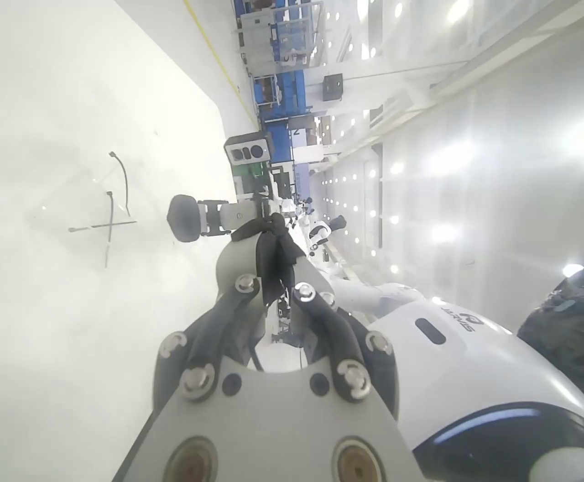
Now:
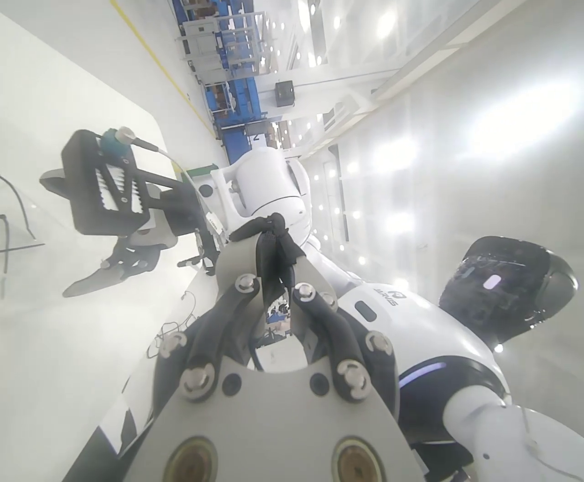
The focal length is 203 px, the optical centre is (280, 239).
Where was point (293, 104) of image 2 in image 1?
[340, 99]
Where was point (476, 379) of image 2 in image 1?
[579, 439]
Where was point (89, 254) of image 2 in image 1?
[168, 235]
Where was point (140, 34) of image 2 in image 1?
[202, 27]
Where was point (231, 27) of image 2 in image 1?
[285, 19]
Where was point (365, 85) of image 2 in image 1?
[423, 79]
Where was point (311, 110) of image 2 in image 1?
[359, 105]
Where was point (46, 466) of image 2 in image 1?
[127, 425]
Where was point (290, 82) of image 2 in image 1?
[340, 75]
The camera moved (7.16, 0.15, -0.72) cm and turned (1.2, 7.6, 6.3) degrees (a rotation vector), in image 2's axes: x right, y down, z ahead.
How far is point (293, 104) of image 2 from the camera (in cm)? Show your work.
Same point in image 1: (340, 99)
Lens distortion: small
Corrected for the turn = (340, 99) rotated by (-1.2, -7.6, -6.3) degrees = (296, 104)
Parallax in x = 296 - 293 = 3 px, too small to triangulate
Estimated depth ~ 516.4 cm
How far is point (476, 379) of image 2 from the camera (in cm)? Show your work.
Same point in image 1: (579, 439)
Lens distortion: small
Corrected for the turn = (579, 439) rotated by (-1.2, -7.6, -6.3) degrees = (527, 386)
Parallax in x = 527 - 476 = 51 px
Pixels from centre = 527 - 280 = 247 px
Depth = (focal length * move right - pixels from centre * move ahead) / parallax = (203 * 7.16 - 247 * (-0.72)) / 51 = (1453.48 - (-177.84)) / 51 = 1631.32 / 51 = 32.0 cm
